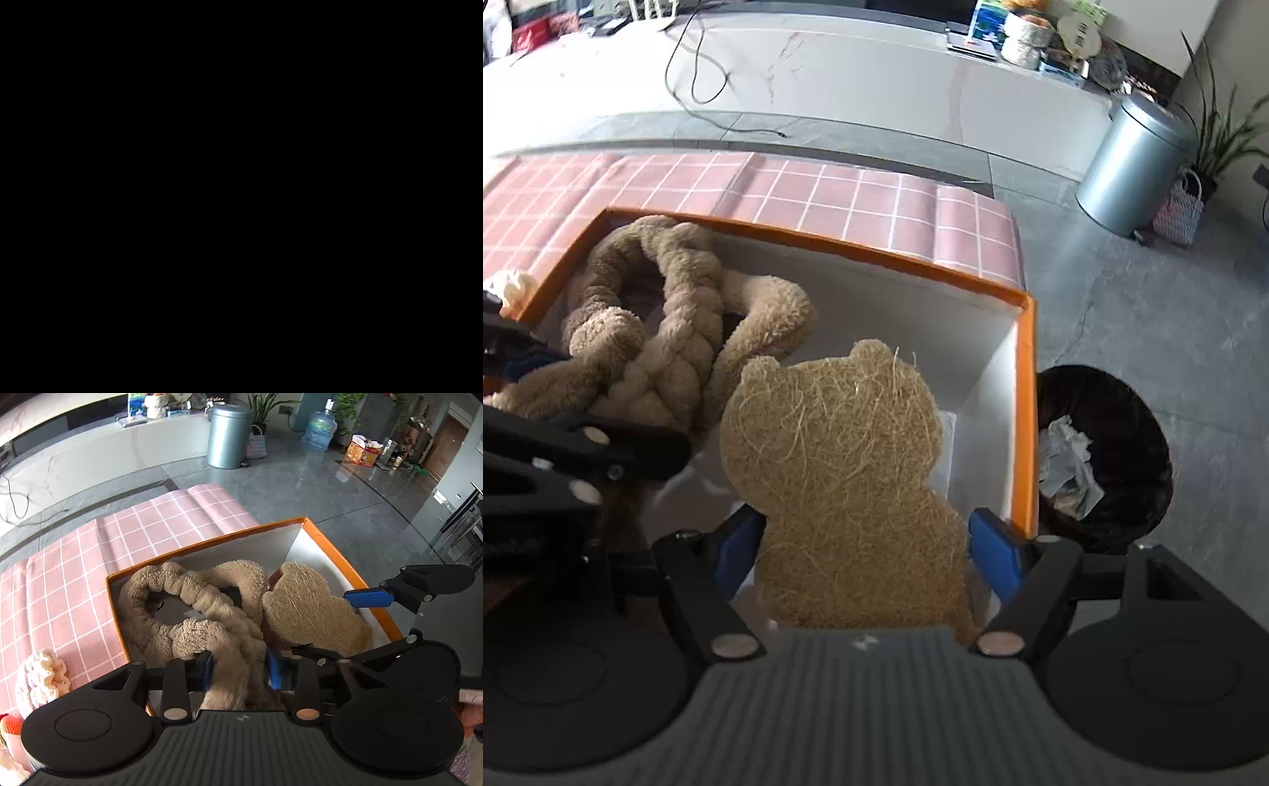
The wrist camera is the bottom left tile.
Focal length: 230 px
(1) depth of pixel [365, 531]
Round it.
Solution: The depth is 1.16 m.
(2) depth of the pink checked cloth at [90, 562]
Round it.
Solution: The depth is 0.28 m.
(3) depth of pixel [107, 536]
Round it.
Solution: The depth is 0.31 m.
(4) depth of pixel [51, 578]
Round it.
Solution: The depth is 0.26 m.
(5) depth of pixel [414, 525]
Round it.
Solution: The depth is 1.46 m.
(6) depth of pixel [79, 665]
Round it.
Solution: The depth is 0.21 m.
